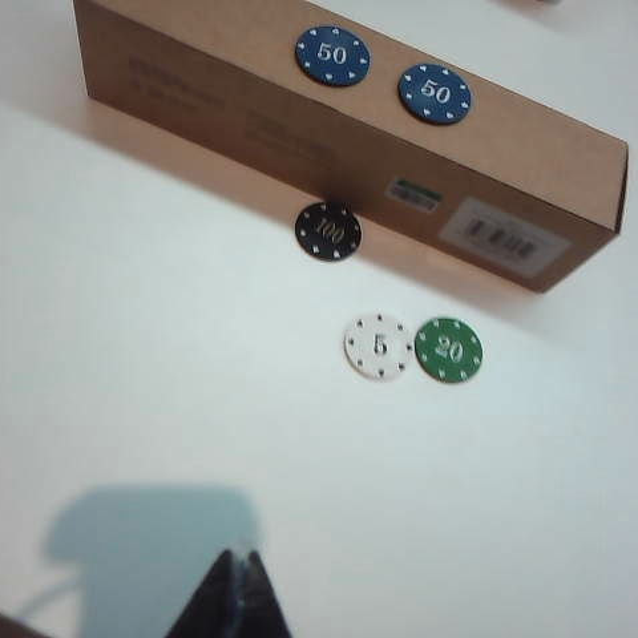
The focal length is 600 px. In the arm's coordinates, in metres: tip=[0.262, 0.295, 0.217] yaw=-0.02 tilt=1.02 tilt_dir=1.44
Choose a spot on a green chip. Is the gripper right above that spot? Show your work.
Green chip: at (448, 348)
Where the gripper would land: (204, 590)
Offset right in the image: about 0.122 m
Offset up in the image: about 0.122 m
Image right, in the arm's axes = (cos(yaw), sin(yaw)) = (cos(-0.02), sin(-0.02)) = (1.000, -0.020)
Image up, in the arm's axes = (-sin(yaw), cos(yaw)) = (0.020, 1.000)
Move = offset right * image right + offset up * image up = 0.122 * (1.000, -0.020) + 0.122 * (0.020, 1.000) = (0.124, 0.120) m
Target = tip + move = (0.262, 0.295) + (0.124, 0.120) = (0.386, 0.415) m
Distance to move = sqrt(0.124^2 + 0.120^2) = 0.173 m
Lined up (within 0.02 m)? 0.173 >= 0.02, so no
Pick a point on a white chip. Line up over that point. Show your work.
White chip: at (378, 346)
Where the gripper would land: (204, 590)
Offset right in the image: about 0.082 m
Offset up in the image: about 0.121 m
Image right, in the arm's axes = (cos(yaw), sin(yaw)) = (cos(-0.02), sin(-0.02)) = (1.000, -0.020)
Image up, in the arm's axes = (-sin(yaw), cos(yaw)) = (0.020, 1.000)
Move = offset right * image right + offset up * image up = 0.082 * (1.000, -0.020) + 0.121 * (0.020, 1.000) = (0.084, 0.119) m
Target = tip + move = (0.262, 0.295) + (0.084, 0.119) = (0.346, 0.414) m
Distance to move = sqrt(0.084^2 + 0.119^2) = 0.146 m
Lined up before the move (within 0.02 m)? 0.146 >= 0.02, so no
